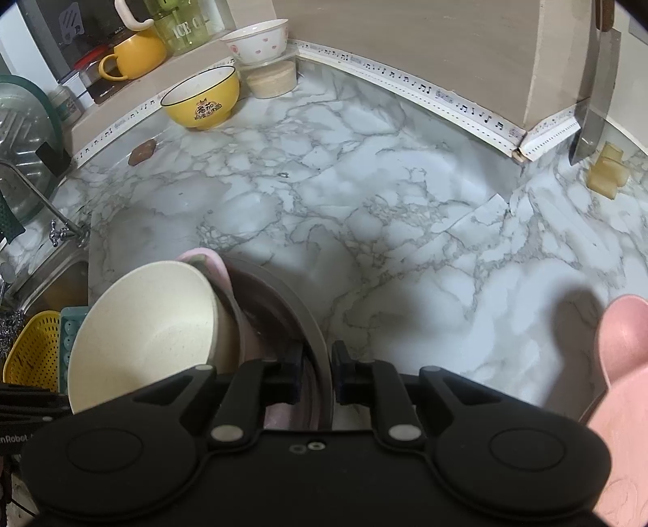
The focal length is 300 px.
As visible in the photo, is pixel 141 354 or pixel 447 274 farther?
pixel 447 274

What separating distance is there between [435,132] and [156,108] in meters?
0.465

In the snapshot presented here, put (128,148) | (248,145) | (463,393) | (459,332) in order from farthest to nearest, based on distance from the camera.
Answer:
(128,148)
(248,145)
(459,332)
(463,393)

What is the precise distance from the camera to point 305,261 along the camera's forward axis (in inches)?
9.99

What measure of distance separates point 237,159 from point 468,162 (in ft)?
0.902

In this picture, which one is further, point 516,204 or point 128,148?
point 128,148

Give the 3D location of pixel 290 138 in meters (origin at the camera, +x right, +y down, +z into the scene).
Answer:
(-0.034, -0.174, 0.356)

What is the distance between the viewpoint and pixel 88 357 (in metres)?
0.132

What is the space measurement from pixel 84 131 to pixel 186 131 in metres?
0.208

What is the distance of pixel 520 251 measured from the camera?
218mm

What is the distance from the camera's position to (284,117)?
39.2 centimetres

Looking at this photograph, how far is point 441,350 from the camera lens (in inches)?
7.63

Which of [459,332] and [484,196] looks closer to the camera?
[459,332]

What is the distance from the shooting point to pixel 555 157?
0.786 ft

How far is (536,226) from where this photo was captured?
0.742 feet

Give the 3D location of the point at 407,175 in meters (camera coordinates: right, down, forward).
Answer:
(0.091, -0.101, 0.285)

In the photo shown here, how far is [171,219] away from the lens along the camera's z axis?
1.061 ft

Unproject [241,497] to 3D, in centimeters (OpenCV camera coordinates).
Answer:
(-1.3, 3.7, 3.9)

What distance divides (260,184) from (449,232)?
0.665 feet

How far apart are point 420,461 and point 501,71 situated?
26.9 cm

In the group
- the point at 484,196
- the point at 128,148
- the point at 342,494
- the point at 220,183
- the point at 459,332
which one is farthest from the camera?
the point at 128,148

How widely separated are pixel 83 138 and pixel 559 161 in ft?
2.400

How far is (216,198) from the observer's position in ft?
1.062
